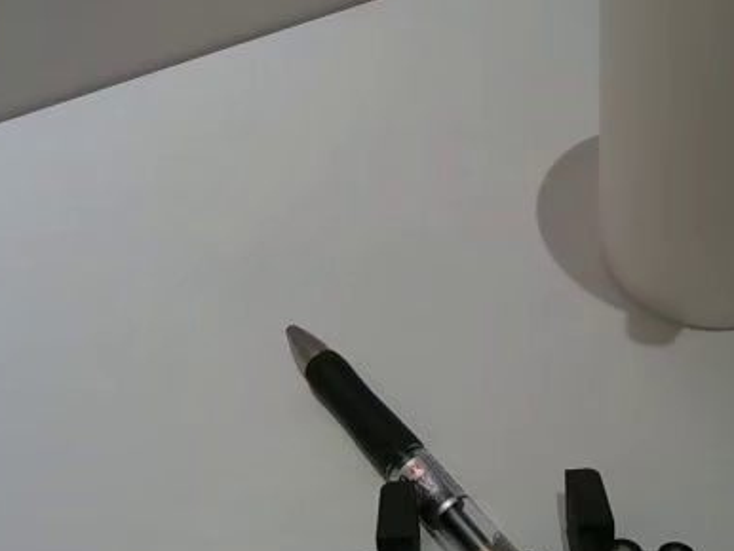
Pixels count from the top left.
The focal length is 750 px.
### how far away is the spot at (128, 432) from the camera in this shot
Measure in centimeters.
20.9 centimeters

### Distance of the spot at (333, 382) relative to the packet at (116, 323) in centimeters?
not in view

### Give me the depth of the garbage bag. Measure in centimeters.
not in view

